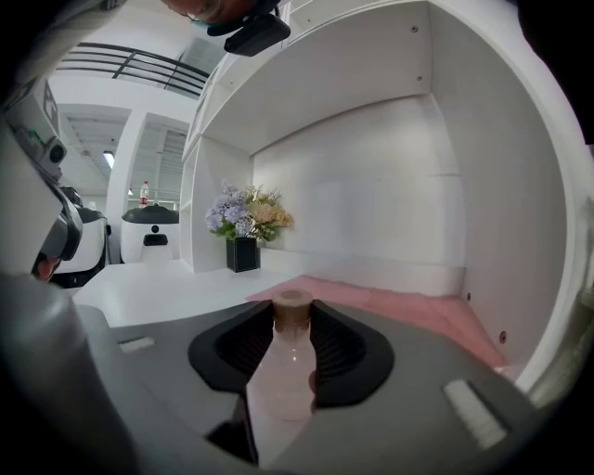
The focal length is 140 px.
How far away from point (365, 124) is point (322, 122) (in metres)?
0.15

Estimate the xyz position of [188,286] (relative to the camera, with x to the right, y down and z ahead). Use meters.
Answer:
(-0.301, 0.145, 0.324)

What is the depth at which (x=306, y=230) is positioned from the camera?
454mm

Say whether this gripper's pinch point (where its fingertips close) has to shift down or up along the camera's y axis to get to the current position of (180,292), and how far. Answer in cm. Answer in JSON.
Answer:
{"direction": "down", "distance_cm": 9.4}

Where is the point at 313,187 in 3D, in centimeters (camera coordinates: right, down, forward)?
(5.5, -15.1, 43.5)

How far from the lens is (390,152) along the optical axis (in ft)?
0.95

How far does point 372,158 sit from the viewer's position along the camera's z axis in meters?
0.32

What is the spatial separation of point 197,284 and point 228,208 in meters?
0.24

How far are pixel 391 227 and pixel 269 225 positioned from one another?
370 millimetres

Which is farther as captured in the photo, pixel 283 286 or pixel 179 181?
pixel 179 181

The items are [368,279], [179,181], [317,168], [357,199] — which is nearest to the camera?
[368,279]

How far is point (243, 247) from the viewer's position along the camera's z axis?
0.50 metres

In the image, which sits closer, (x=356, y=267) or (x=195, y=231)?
(x=356, y=267)

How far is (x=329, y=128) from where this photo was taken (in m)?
0.39

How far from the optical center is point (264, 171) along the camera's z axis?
1.897ft

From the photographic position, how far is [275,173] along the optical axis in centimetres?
53.8

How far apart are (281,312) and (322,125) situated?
0.53m

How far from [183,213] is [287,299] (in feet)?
2.55

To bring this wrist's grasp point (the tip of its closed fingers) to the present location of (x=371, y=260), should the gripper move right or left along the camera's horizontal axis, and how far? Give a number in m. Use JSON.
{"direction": "right", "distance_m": 0.194}

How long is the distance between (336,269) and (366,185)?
9.51 inches

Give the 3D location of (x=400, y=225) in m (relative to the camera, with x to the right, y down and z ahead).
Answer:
(0.249, -0.021, 0.289)

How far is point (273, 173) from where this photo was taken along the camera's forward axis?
544 millimetres

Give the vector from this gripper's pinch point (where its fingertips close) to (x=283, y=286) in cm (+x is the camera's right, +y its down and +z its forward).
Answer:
(-2.5, 7.7, 23.3)

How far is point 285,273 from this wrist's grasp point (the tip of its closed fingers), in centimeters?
38.1

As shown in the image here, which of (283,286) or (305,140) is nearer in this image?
(283,286)

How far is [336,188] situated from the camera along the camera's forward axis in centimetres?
38.8

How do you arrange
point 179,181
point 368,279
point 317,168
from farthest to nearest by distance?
point 179,181, point 317,168, point 368,279
